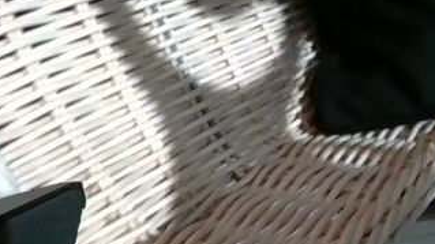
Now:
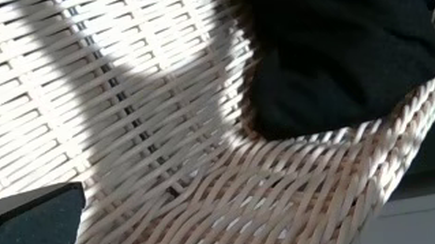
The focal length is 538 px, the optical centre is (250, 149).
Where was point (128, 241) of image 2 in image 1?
[192, 217]
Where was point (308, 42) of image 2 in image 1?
[368, 44]
